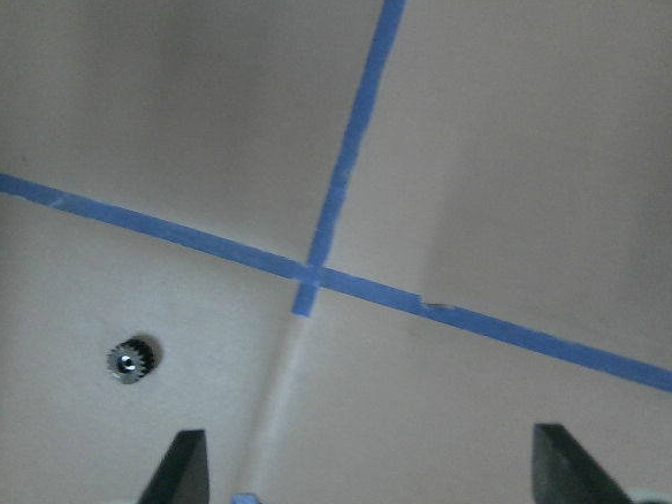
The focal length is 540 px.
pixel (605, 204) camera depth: 24.8 centimeters
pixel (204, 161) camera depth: 26.7 centimeters
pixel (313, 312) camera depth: 27.0 centimeters
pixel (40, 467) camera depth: 29.9 centimeters
